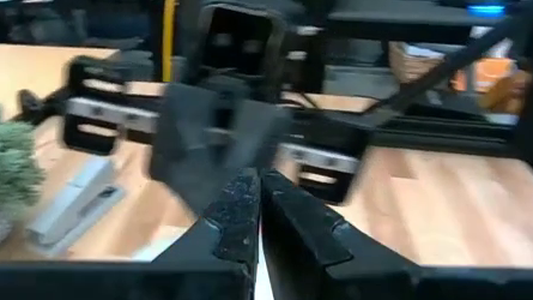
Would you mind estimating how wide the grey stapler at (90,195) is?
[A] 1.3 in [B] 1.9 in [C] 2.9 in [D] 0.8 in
B
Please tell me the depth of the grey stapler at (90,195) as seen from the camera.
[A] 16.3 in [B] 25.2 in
A
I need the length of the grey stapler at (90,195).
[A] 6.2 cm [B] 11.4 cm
B
